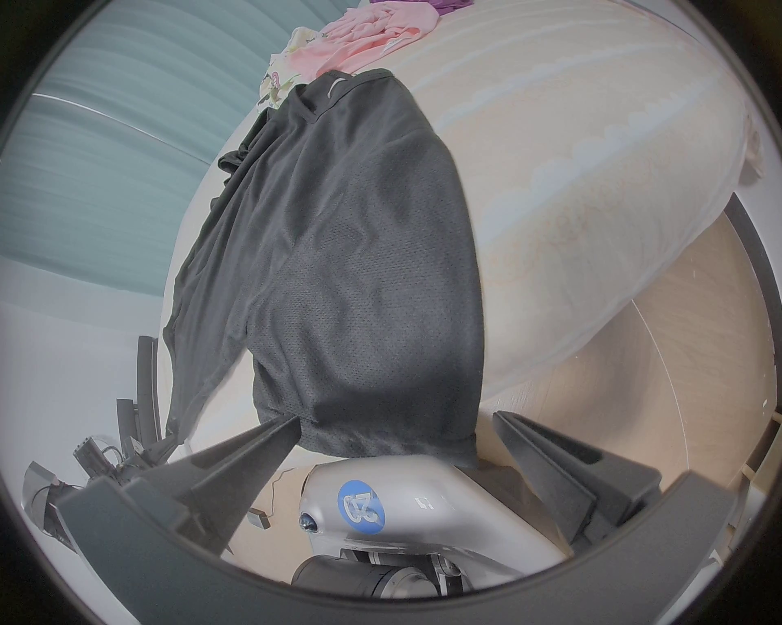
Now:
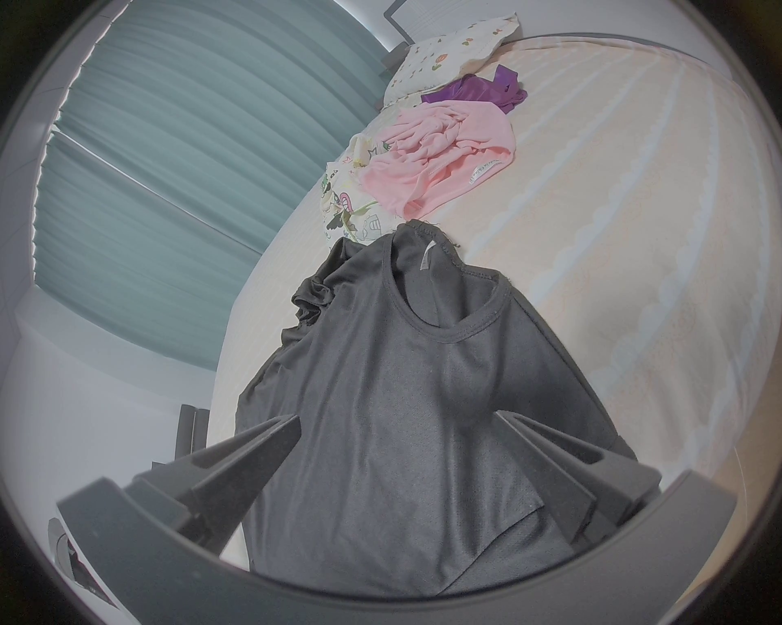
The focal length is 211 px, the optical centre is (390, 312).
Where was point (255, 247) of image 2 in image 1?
[206, 159]
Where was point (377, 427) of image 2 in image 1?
[256, 231]
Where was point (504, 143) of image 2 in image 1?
[420, 26]
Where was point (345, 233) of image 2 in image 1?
[270, 104]
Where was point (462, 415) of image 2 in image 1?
[307, 186]
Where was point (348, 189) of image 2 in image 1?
[279, 68]
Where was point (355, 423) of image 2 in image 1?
[243, 237]
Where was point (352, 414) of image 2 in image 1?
[242, 231]
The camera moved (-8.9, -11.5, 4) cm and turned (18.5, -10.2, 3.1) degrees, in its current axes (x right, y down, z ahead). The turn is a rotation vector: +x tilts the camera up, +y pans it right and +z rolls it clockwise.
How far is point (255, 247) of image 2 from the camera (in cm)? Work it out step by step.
Same point in image 1: (206, 159)
Lens distortion: too large to triangulate
Estimated depth: about 141.9 cm
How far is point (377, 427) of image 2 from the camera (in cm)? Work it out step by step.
Same point in image 1: (256, 231)
Lens distortion: too large to triangulate
Estimated depth: about 17.9 cm
